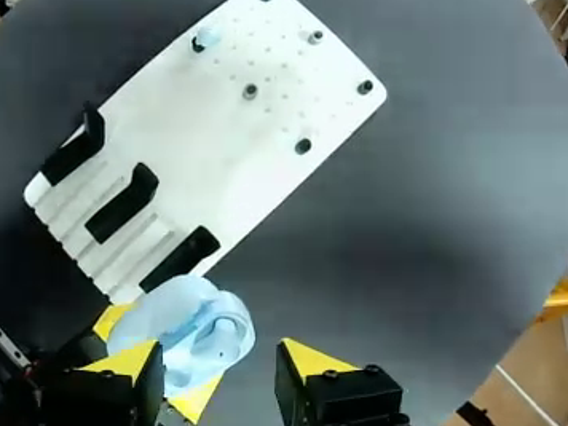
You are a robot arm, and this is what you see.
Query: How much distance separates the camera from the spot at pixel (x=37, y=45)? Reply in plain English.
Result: Seen from the camera, the spot at pixel (x=37, y=45) lies at a depth of 230 mm.
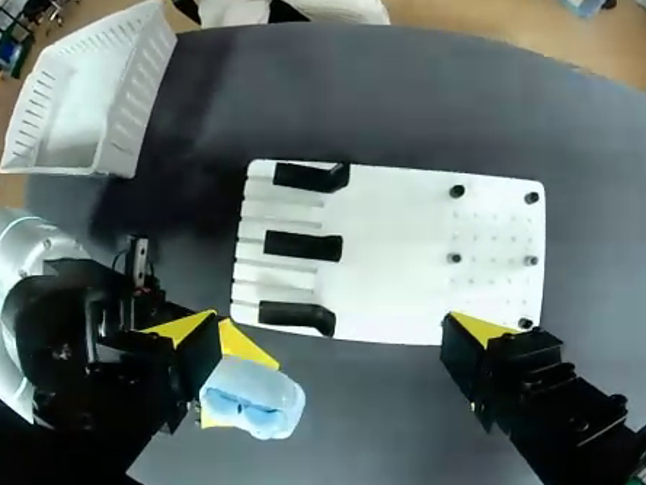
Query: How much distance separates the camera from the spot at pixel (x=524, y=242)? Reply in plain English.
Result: Seen from the camera, the spot at pixel (x=524, y=242) lies at a depth of 247 mm.
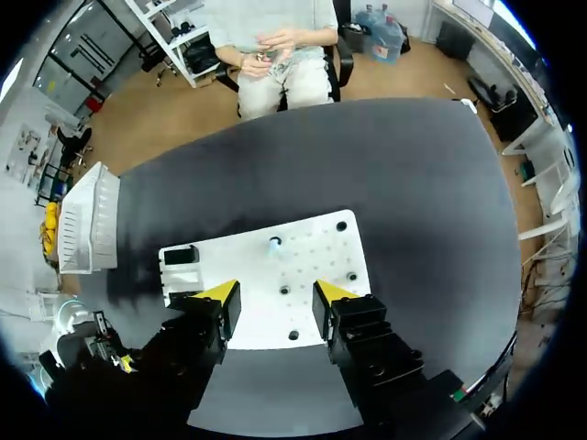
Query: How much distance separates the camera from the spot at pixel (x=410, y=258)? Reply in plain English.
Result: Seen from the camera, the spot at pixel (x=410, y=258) lies at a depth of 206 mm.
